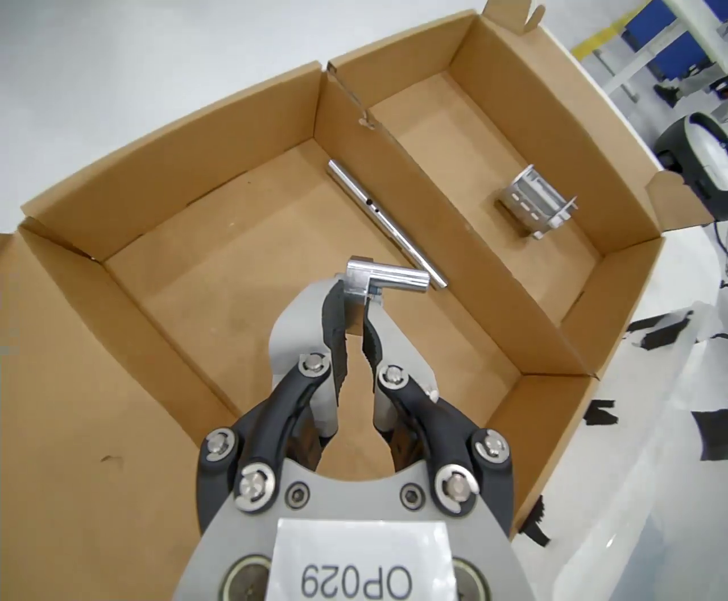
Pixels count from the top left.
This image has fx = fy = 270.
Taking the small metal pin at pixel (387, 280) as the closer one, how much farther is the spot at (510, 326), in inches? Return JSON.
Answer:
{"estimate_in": 3.9}
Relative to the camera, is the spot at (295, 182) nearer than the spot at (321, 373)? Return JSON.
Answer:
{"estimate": false}
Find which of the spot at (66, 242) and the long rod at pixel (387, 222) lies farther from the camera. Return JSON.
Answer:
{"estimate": "long rod at pixel (387, 222)"}
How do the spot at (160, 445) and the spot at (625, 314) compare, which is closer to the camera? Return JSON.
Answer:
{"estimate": "spot at (160, 445)"}
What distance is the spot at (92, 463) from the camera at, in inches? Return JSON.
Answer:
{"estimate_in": 4.8}
